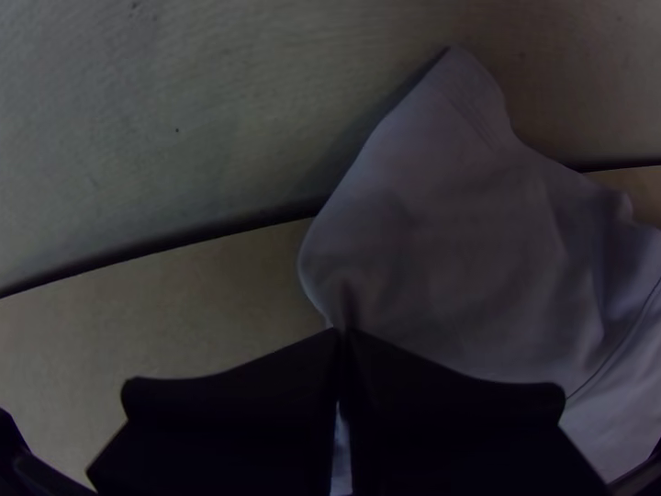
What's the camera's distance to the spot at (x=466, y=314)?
12.8 cm

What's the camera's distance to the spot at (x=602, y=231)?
13.5 cm

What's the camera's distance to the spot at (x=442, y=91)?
11.1 cm

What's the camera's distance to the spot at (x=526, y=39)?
9.3 cm

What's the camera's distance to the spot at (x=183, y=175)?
13.1 cm

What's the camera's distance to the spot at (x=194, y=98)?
9.8 cm

